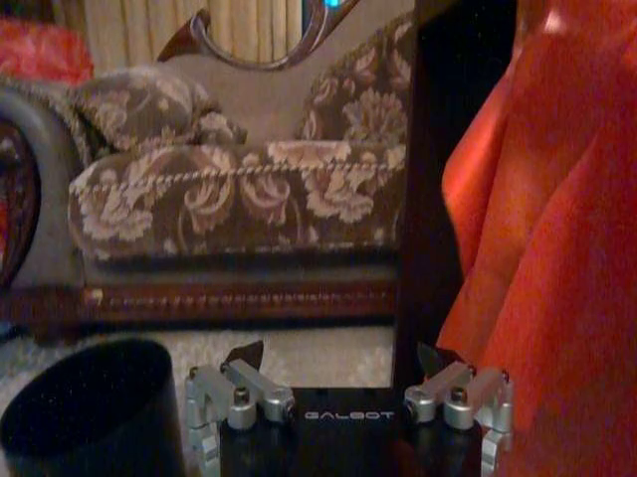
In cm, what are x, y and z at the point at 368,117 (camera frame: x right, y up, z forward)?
(20.6, 42.3, 143.6)

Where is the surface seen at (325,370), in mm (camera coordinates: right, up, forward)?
(11, -280, 958)

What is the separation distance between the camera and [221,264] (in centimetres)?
100.3

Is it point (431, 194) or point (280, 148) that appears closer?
point (431, 194)

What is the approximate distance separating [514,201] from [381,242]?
695mm

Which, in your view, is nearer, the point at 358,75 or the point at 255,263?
the point at 255,263

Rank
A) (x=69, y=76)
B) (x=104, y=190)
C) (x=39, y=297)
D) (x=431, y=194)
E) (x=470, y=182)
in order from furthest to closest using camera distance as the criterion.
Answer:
(x=69, y=76) > (x=39, y=297) > (x=104, y=190) > (x=431, y=194) > (x=470, y=182)

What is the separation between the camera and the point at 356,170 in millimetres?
891

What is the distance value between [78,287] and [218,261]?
0.433 metres

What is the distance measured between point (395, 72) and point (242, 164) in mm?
904

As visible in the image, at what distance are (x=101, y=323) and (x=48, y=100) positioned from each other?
21.56 inches

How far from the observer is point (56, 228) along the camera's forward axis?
932 mm

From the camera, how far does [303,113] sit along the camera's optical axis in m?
1.498

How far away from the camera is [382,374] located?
3.101ft

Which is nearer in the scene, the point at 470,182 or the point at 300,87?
the point at 470,182

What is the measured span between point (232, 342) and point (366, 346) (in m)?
0.445

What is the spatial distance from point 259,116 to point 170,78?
0.495m

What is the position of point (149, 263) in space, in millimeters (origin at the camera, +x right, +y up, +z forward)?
(-528, -45, 985)

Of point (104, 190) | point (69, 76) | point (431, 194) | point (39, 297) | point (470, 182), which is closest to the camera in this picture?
point (470, 182)

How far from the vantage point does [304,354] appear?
102.2 centimetres

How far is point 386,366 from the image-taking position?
97.2 centimetres

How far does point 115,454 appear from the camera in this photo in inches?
17.00

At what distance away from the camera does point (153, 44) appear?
7.250 feet
